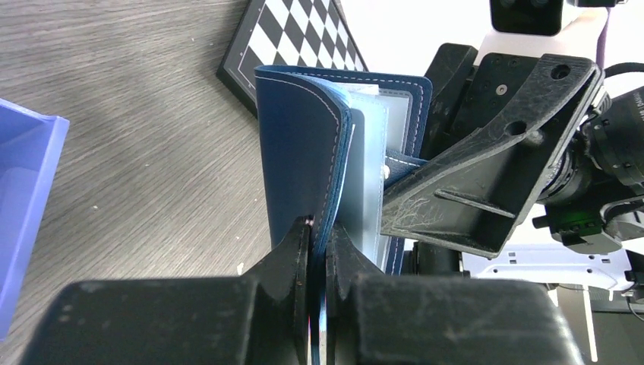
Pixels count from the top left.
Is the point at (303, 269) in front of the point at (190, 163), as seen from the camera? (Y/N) Y.
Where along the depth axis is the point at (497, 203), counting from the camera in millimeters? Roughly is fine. About 166 mm from the camera.
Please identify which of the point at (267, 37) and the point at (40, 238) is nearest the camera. The point at (40, 238) is in front.
